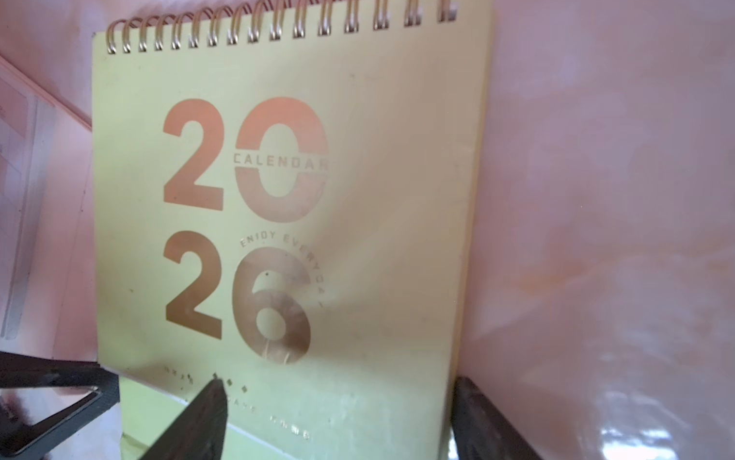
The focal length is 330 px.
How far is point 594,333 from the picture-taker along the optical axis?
9.2cm

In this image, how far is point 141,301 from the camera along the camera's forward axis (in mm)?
129

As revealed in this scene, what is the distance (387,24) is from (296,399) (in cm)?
11.2

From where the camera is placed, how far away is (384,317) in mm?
98

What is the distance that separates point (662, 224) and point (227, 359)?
134 millimetres

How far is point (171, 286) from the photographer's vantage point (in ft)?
0.401

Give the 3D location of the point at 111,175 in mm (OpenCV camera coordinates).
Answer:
(-107, -21, 124)

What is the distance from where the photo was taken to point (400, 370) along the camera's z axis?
0.323 ft

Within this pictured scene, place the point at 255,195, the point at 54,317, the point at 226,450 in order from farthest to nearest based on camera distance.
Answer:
the point at 54,317 > the point at 226,450 > the point at 255,195

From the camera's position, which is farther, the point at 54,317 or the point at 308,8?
the point at 54,317

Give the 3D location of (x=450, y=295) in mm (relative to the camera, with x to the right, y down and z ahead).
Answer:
(22, 16, 91)

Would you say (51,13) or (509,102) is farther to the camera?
(51,13)

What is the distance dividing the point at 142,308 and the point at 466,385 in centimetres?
12.8

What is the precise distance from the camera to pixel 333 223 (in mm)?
98

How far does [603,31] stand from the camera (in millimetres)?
83

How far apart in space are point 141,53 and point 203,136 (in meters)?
0.041

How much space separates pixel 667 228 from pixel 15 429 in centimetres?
24.4

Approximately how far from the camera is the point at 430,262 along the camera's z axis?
92mm

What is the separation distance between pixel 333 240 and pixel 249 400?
6.7cm

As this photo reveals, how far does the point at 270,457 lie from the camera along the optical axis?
0.398ft

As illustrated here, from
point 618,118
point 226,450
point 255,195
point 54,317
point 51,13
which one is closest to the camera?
point 618,118

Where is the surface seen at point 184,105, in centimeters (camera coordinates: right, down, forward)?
(-6.5, -4.2, 10.8)

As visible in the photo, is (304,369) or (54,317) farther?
(54,317)
